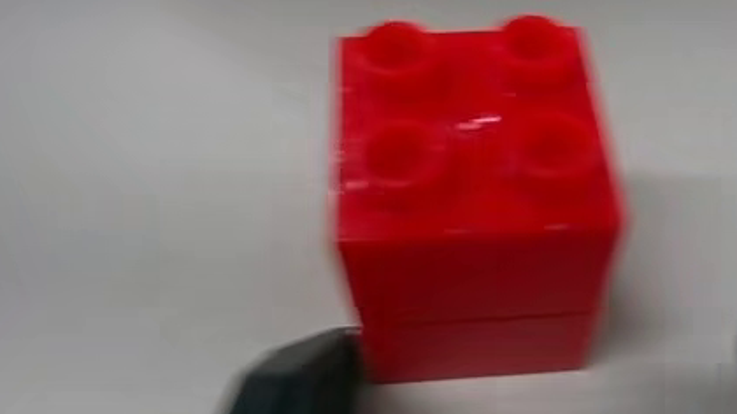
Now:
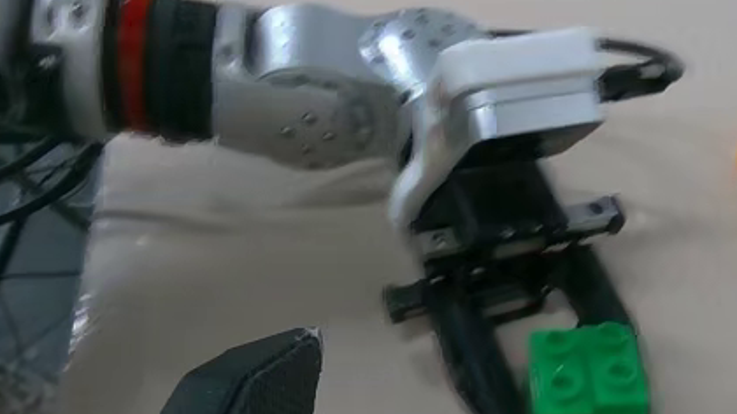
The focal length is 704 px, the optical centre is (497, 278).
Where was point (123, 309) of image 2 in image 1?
out of view
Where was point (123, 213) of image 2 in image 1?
out of view
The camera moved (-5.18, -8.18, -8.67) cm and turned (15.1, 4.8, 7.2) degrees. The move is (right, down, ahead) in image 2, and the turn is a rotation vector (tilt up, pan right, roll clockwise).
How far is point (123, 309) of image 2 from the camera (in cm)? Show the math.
In image 1: out of view, so can't triangulate
Depth by eye ≈ 28.7 cm
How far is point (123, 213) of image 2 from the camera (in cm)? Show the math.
In image 1: out of view, so can't triangulate
Depth by eye ≈ 32.8 cm
